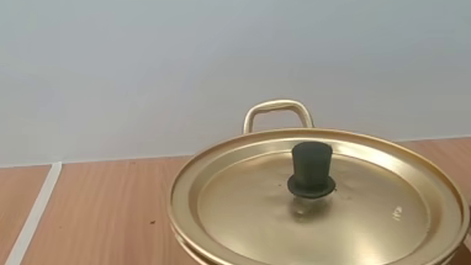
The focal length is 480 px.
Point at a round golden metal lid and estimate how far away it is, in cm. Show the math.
Location: (393, 215)
Endpoints: (172, 217), (460, 193)
Size in the image = sqrt((460 - 172)**2 + (217 - 193)**2) = 289 px
Real size ~ 16.6 cm
Depth = focal length * real size / size in the image = 480 * 16.6 / 289 = 27.6 cm
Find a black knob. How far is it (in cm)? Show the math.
Location: (311, 181)
Endpoints: (311, 142), (311, 197)
Size in the image = 197 - 142 = 55 px
Real size ~ 3.2 cm
Depth = focal length * real size / size in the image = 480 * 3.2 / 55 = 27.9 cm
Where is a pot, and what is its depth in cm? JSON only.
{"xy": [319, 231], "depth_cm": 25.4}
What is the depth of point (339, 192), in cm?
27.8
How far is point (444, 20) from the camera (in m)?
0.436
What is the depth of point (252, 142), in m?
0.348
